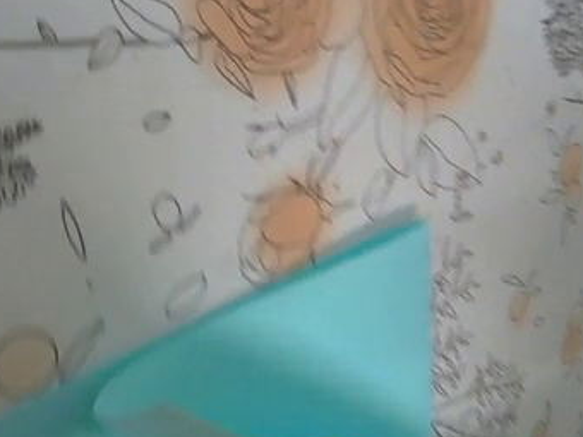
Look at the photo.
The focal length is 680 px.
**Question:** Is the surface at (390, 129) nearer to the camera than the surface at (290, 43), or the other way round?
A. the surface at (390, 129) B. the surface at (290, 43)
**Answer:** B.

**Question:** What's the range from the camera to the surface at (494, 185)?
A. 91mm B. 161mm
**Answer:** B.

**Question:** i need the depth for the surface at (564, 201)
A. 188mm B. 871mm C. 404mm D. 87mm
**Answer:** A.

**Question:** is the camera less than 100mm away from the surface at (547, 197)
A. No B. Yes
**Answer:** A.

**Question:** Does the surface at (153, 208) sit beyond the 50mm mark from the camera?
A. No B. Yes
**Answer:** B.

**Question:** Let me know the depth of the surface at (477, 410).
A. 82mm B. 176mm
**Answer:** B.

